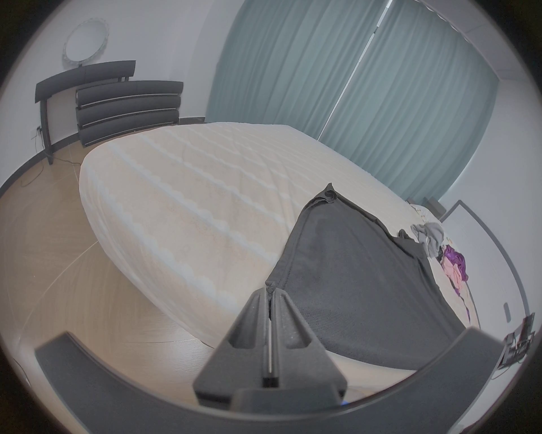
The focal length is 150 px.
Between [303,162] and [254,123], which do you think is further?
[254,123]

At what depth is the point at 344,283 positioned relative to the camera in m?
0.178

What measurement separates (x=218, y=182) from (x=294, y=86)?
1.728 m

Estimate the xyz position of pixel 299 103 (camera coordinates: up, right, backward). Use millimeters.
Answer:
(1244, 320, -1347)

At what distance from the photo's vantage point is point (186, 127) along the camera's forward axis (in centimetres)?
38.8

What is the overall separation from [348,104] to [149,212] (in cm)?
180.2

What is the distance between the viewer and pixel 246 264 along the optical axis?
0.170 metres

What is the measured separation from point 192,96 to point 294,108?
1342 mm

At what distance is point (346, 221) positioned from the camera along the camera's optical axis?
1.007 feet

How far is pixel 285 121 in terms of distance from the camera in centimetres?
151.0

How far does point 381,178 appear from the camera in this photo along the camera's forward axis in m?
1.403

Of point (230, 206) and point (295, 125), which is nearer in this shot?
point (230, 206)

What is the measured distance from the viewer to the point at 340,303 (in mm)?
151

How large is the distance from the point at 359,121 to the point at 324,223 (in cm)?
160.8

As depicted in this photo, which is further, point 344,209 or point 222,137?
point 222,137

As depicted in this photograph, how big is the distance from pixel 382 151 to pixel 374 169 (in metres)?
0.220

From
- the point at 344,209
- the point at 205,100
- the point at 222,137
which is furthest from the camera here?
the point at 205,100

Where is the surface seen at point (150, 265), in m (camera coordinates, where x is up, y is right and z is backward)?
(-0.056, -0.138, -0.134)

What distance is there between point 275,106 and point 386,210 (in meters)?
1.610

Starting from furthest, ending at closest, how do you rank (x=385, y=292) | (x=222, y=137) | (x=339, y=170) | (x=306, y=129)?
1. (x=306, y=129)
2. (x=339, y=170)
3. (x=222, y=137)
4. (x=385, y=292)

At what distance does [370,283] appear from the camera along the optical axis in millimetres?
195

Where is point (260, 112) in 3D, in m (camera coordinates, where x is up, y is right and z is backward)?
(1.276, -0.116, -1.551)

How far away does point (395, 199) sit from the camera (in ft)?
2.992
